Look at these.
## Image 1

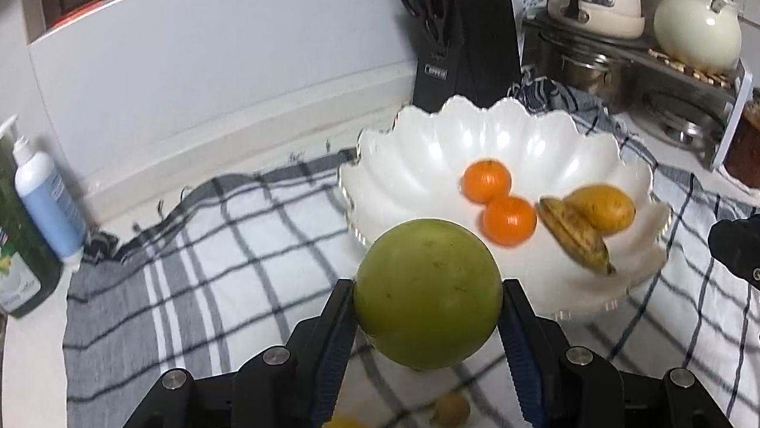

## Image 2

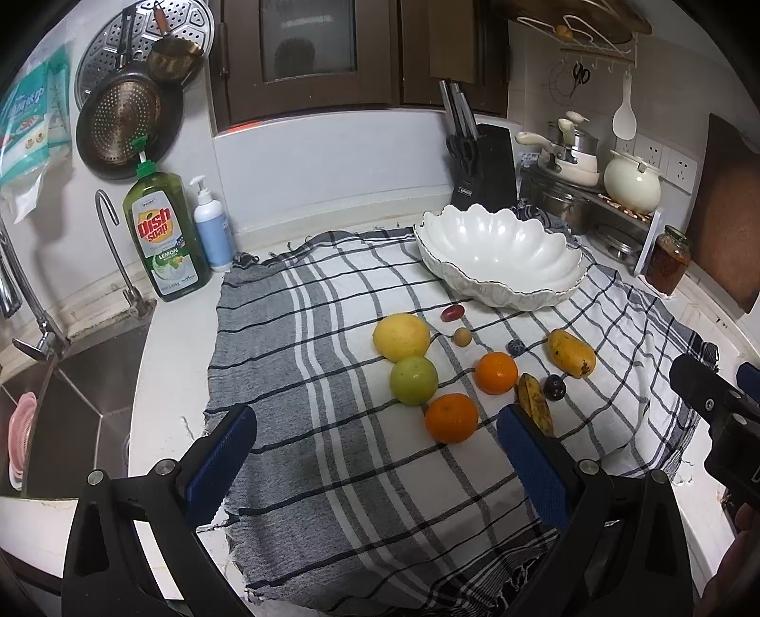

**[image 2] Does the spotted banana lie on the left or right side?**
Right

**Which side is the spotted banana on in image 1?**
Right

